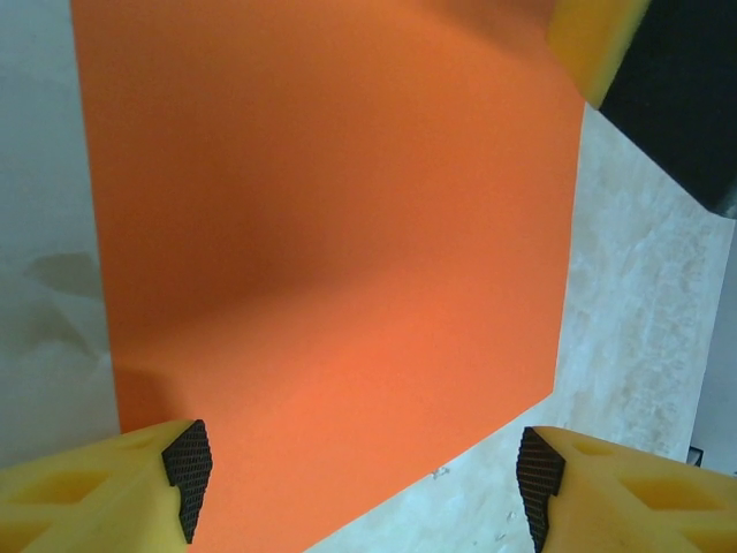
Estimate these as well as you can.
1. closest to cam between the sheet at [334, 254] and point [241, 186]? Answer in a sentence.
That's point [241, 186].
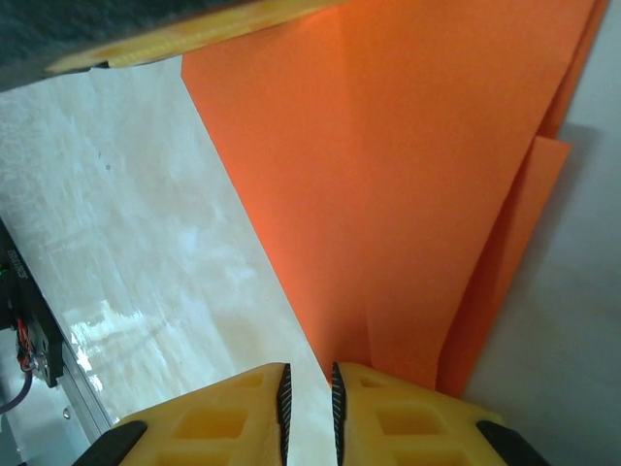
2. closest to cam between point [71, 429] and the paper at [408, 194]? Answer in a sentence.
That's the paper at [408, 194].
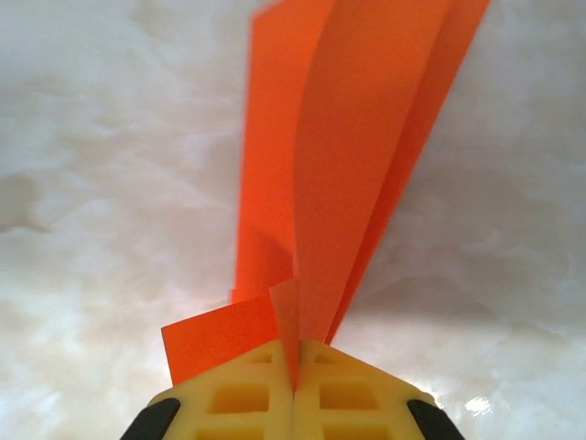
3. closest to cam between point [252, 280] and point [230, 373]? Answer in a sentence.
That's point [230, 373].
